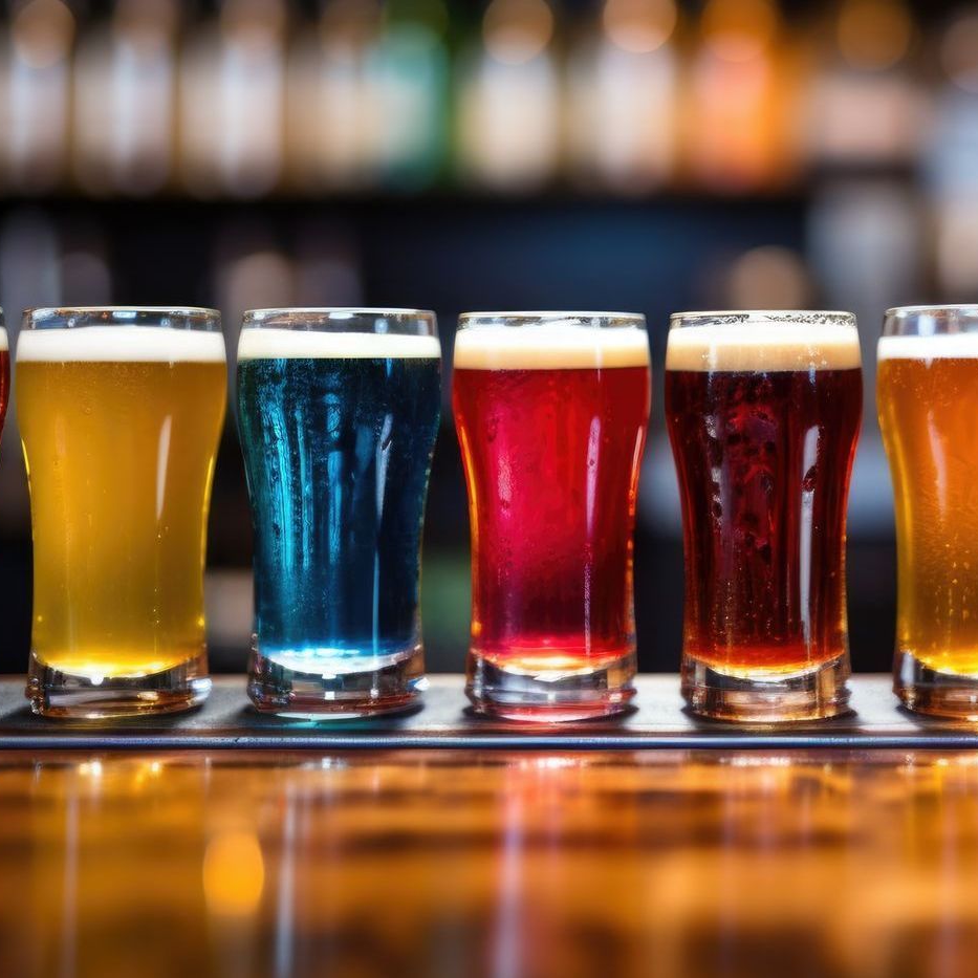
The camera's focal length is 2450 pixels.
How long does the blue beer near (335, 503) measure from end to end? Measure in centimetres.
approximately 12.4 centimetres
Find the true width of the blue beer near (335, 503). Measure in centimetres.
approximately 5.2 centimetres
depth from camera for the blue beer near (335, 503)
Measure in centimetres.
approximately 75.5 centimetres
